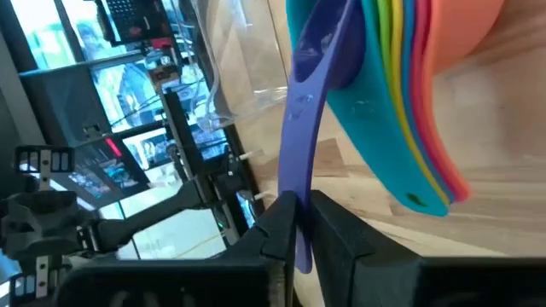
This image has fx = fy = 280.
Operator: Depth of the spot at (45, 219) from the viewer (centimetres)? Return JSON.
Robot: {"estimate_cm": 29.8}
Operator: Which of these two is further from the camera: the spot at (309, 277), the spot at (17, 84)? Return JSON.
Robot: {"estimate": "spot at (17, 84)"}
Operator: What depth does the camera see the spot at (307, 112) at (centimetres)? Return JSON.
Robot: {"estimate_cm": 10.1}
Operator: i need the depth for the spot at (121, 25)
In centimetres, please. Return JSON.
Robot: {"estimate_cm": 200.9}
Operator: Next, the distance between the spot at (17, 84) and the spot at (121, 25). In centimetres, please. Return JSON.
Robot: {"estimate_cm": 192.4}
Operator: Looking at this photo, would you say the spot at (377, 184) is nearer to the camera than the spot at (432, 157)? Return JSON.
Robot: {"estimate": false}
